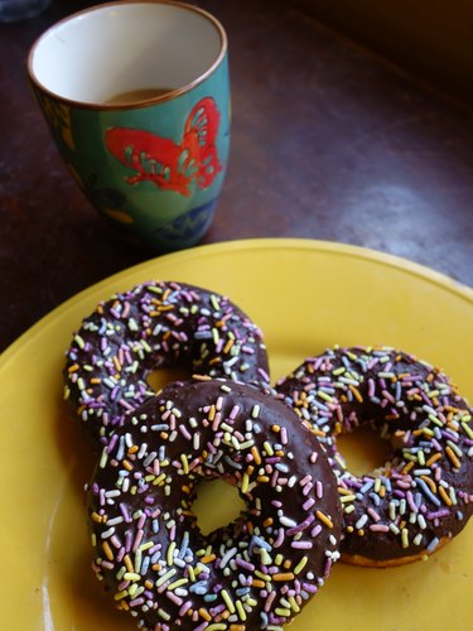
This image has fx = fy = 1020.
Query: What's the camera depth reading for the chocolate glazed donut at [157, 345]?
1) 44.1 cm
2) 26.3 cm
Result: 1
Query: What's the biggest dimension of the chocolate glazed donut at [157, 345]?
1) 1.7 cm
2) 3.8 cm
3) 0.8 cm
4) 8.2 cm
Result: 4
